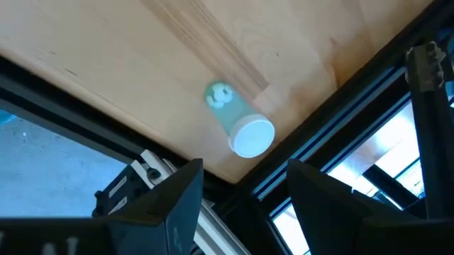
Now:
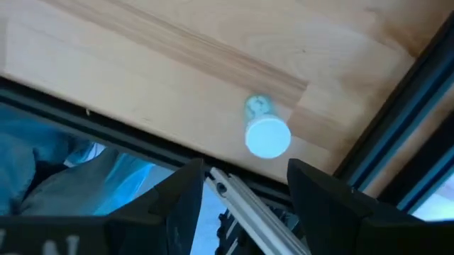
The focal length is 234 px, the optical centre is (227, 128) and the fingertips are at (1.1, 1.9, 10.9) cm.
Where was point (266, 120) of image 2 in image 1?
[260, 121]
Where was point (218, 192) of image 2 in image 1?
[147, 178]
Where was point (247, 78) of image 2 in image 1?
[220, 61]
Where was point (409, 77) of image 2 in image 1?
[332, 102]
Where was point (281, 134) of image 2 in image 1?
[266, 137]
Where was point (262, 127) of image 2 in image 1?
[254, 128]
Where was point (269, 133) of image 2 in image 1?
[257, 134]
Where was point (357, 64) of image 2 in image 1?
[306, 80]
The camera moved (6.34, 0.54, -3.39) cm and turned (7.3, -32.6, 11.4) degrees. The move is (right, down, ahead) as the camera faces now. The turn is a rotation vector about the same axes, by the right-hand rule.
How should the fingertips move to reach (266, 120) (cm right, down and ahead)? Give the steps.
Same point in image 1: (260, 121)
Lens distortion: small
With the camera's turn undone = (260, 121) rotated by (-7.3, 32.6, -11.4) degrees = (428, 129)
Parallax in x = 428 - 266 = 162 px
Pixels from centre = 428 - 227 = 201 px
Depth = (focal length × move right - pixels from centre × move ahead) / parallax = (234 × 6.34 - 201 × (-3.39)) / 162 = (1483.56 - (-681.39)) / 162 = 2164.95 / 162 = 13.4 cm
Right of the camera = (x - centre x) × depth / focal length = (266 - 227) × 13.4 / 234 = 2.2 cm
Down from the camera = (y - centre y) × depth / focal length = (120 - 128) × 13.4 / 234 = -0.5 cm
From the fingertips = (right, down, depth) - fingertips = (2.2, -0.5, 13.4) - (1.1, 1.9, 10.9) = (1.1, -2.4, 2.5) cm
Between the fingers? no
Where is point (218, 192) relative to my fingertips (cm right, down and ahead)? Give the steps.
Same point in image 1: (147, 178)
Lens distortion: small
With the camera's turn undone = (147, 178) rotated by (-7.3, 32.6, -11.4) degrees = (298, 211)
Parallax in x = 298 - 218 = 80 px
Pixels from centre = 298 - 227 = 71 px
Depth = (focal length × move right - pixels from centre × move ahead) / parallax = (234 × 6.34 - 71 × (-3.39)) / 80 = (1483.56 - (-240.69)) / 80 = 1724.25 / 80 = 21.6 cm
Right of the camera = (x - centre x) × depth / focal length = (218 - 227) × 21.6 / 234 = -0.8 cm
Down from the camera = (y - centre y) × depth / focal length = (192 - 128) × 21.6 / 234 = 5.9 cm
From the fingertips = (right, down, depth) - fingertips = (-0.8, 5.9, 21.6) - (1.1, 1.9, 10.9) = (-1.9, 4.0, 10.7) cm
Between the fingers? no
